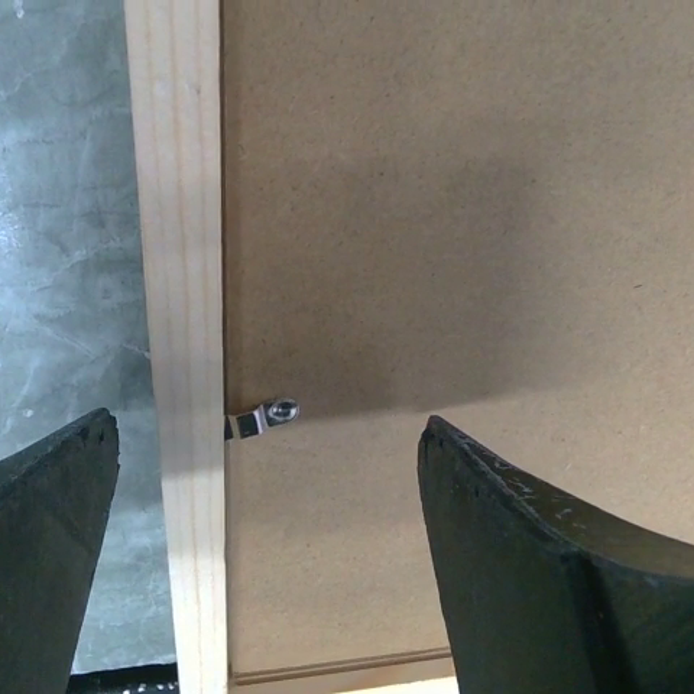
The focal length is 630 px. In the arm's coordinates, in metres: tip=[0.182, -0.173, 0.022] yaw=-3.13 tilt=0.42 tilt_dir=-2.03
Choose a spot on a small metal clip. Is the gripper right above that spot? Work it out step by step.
Small metal clip: pixel (275, 412)
Where the gripper would land: (259, 394)
Gap right in the image ≈ 0.004 m
Gap up in the image ≈ -0.006 m
Image right, in the arm's axes = (cos(yaw), sin(yaw)) = (cos(-3.13), sin(-3.13)) = (-1.000, -0.012)
Image up, in the arm's axes = (-sin(yaw), cos(yaw)) = (0.012, -1.000)
Move = gap right * image right + gap up * image up = 0.004 * (-1.000, -0.012) + (-0.006) * (0.012, -1.000) = (-0.004, 0.006) m
Target = tip + move = (0.182, -0.173) + (-0.004, 0.006) = (0.178, -0.167) m
Distance to move = sqrt((-0.004)^2 + 0.006^2) = 0.007 m
Lined up (within 0.02 m)? 0.007 < 0.02, so yes
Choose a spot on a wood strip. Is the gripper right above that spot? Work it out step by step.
Wood strip: pixel (169, 28)
Where the gripper would land: (259, 394)
Gap right in the image ≈ -0.016 m
Gap up in the image ≈ 0.084 m
Image right, in the arm's axes = (cos(yaw), sin(yaw)) = (cos(-3.13), sin(-3.13)) = (-1.000, -0.012)
Image up, in the arm's axes = (-sin(yaw), cos(yaw)) = (0.012, -1.000)
Move = gap right * image right + gap up * image up = -0.016 * (-1.000, -0.012) + 0.084 * (0.012, -1.000) = (0.017, -0.084) m
Target = tip + move = (0.182, -0.173) + (0.017, -0.084) = (0.199, -0.257) m
Distance to move = sqrt(0.017^2 + (-0.084)^2) = 0.086 m
Lined up (within 0.02 m)? 0.086 >= 0.02, so no
